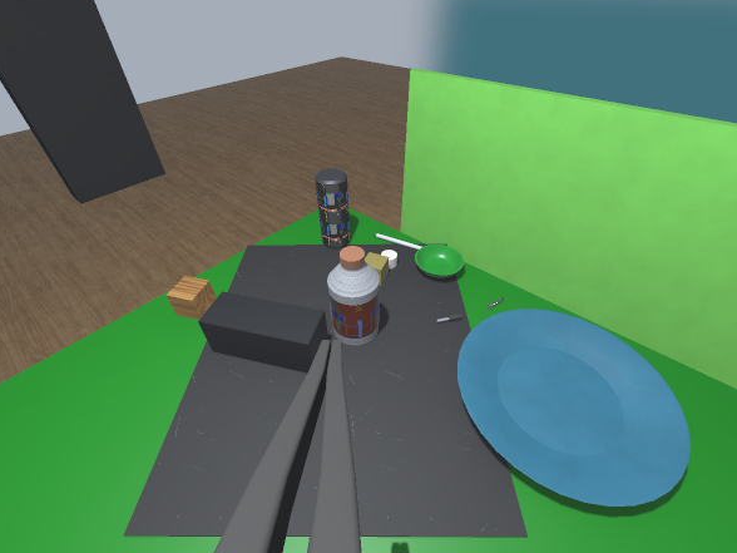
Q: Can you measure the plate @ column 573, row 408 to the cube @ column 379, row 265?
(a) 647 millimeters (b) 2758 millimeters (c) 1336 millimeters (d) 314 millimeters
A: d
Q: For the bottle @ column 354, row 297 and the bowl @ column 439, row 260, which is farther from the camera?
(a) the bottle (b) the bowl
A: b
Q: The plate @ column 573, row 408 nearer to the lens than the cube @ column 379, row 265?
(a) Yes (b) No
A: a
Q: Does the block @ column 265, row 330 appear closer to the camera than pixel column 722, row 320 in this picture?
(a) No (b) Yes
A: b
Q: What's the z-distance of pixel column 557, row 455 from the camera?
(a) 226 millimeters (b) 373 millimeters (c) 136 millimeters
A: b
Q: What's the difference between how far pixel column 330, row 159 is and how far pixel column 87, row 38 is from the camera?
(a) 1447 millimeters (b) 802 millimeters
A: b
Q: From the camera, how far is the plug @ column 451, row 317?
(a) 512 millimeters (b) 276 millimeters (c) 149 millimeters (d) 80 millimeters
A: a
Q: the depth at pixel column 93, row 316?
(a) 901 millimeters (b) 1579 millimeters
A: b
